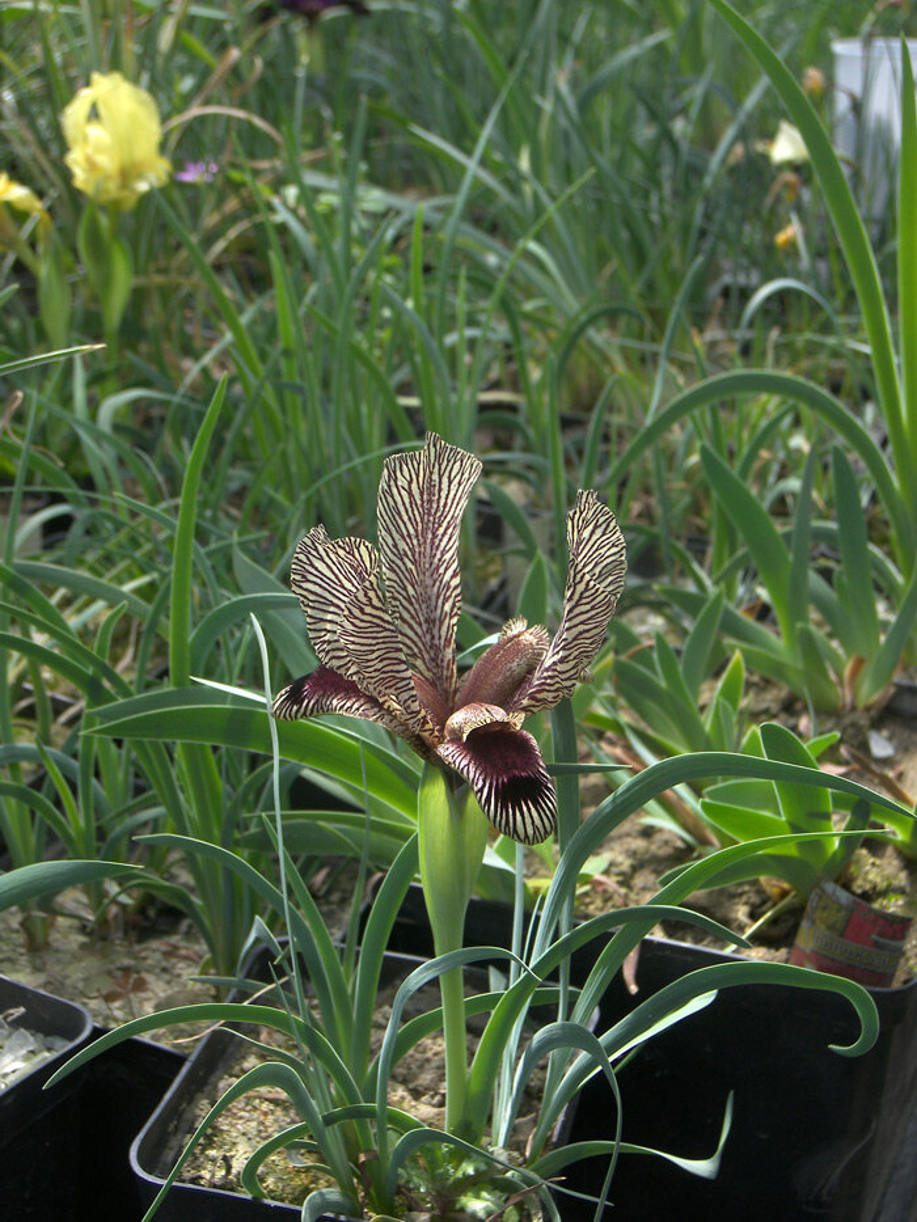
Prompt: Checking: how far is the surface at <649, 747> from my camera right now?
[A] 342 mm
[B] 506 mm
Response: B

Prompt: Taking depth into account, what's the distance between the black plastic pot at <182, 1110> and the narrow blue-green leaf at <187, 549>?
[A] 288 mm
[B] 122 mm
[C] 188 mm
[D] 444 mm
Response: B

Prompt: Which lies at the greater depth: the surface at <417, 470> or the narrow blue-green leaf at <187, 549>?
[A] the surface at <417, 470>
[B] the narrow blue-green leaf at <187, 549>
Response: B

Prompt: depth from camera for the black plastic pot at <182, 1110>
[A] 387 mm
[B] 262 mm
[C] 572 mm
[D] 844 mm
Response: A

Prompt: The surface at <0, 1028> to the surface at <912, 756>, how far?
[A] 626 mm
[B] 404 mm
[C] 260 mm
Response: C

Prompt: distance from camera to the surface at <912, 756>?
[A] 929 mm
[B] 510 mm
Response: B

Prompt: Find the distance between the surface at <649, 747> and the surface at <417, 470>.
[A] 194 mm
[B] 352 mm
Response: A

